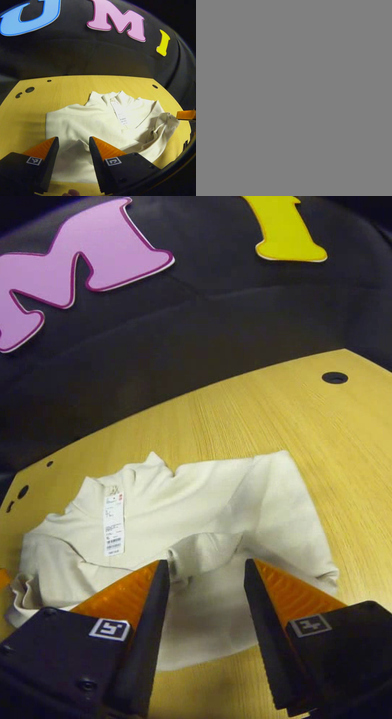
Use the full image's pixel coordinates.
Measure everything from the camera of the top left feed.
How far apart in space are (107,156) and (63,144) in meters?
0.15

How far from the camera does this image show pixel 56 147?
0.10 meters

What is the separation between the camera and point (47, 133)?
0.20 metres

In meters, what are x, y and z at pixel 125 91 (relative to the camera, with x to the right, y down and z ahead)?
(0.152, -0.042, 0.463)

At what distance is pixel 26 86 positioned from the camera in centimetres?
36.8

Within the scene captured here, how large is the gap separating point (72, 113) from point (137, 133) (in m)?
0.23

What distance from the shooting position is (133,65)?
0.52 meters

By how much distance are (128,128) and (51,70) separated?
496 mm

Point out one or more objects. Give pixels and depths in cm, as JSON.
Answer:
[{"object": "collar", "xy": [110, 96], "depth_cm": 38.8}, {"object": "white paper tag", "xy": [121, 114], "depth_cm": 30.5}, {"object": "yellowish wooden table", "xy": [23, 117], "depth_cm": 22.6}, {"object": "cream garment", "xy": [91, 122], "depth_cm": 24.0}]

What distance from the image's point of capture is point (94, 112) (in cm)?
27.8

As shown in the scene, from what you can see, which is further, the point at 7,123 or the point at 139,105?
the point at 139,105

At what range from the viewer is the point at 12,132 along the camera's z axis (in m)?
0.16

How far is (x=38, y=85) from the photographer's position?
1.292 ft

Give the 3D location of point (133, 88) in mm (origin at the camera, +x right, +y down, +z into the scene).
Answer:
(223, -66, 503)

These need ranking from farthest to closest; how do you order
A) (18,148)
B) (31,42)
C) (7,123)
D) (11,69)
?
(11,69)
(31,42)
(7,123)
(18,148)

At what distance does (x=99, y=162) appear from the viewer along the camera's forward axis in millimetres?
71

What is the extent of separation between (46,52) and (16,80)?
1.087 feet

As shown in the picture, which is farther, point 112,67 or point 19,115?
point 112,67
